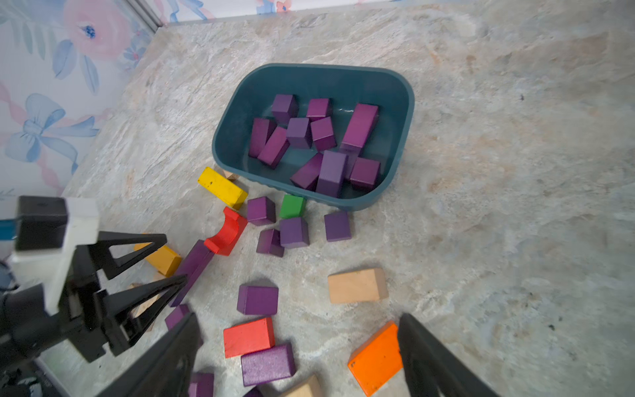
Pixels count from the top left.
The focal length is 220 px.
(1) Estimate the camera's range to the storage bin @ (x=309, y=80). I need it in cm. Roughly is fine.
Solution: Estimated at 31 cm.
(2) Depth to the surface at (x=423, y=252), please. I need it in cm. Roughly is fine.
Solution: Depth: 25 cm.
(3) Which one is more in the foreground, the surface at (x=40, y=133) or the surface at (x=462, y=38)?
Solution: The nearer one is the surface at (x=462, y=38).
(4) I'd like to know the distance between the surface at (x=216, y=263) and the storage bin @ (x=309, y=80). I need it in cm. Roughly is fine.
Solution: My estimate is 28 cm.
